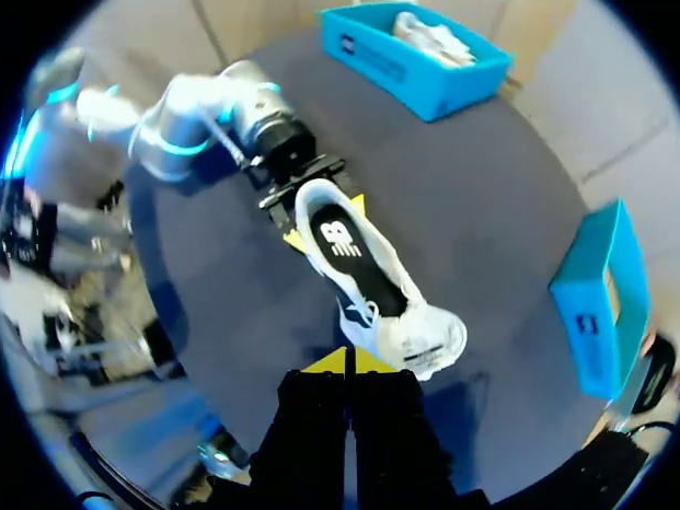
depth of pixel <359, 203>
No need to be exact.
about 307 mm
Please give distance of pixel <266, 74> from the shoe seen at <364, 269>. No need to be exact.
about 556 mm
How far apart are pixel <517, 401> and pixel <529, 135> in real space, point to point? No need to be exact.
about 621 mm
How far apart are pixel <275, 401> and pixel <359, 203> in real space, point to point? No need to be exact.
about 326 mm
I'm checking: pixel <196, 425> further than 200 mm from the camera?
yep
